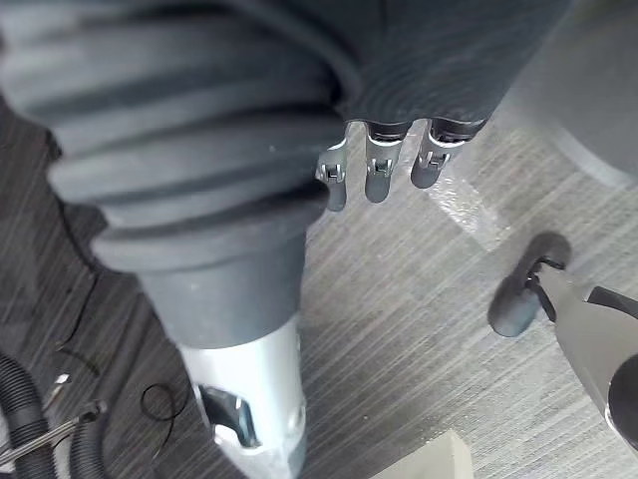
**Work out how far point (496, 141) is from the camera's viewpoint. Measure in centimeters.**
From the viewpoint of this photo, point (496, 141) is 48.3 cm away.

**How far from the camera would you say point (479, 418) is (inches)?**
Point (479, 418) appears at a camera distance of 22.9 in.

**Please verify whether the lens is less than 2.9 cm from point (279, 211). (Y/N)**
N

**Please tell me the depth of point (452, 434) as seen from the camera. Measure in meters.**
The depth of point (452, 434) is 0.596 m.

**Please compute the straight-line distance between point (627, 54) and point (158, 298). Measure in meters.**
Measured in 3D, the distance from point (627, 54) to point (158, 298) is 0.276 m.

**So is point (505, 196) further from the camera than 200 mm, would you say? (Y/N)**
Y

